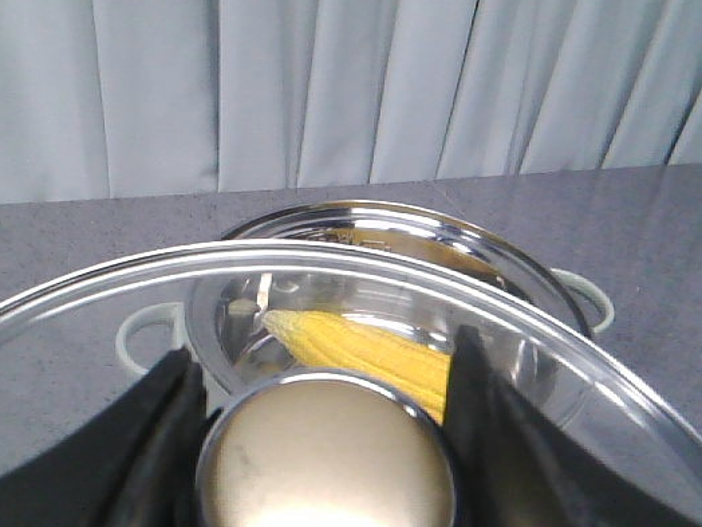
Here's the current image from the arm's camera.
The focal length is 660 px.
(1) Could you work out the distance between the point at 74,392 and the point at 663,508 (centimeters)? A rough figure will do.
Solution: I get 45 cm.
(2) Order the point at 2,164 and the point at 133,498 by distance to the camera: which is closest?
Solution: The point at 133,498 is the nearer one.
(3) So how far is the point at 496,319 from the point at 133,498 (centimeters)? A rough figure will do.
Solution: Around 14 cm.
